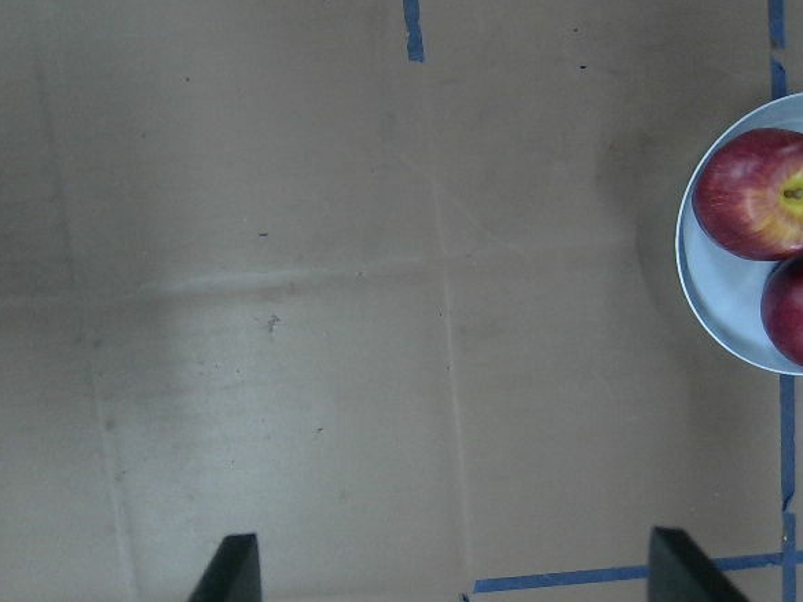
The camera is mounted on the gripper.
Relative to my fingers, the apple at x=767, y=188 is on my right.
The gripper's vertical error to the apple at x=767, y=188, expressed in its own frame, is 4.3 in up.
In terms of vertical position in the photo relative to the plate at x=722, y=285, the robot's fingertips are further down.
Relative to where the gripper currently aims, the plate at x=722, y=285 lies 7.9 in right and 2.0 in up.
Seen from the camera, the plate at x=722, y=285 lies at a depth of 16.9 in.
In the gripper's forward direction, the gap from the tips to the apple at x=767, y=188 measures 8.4 in.
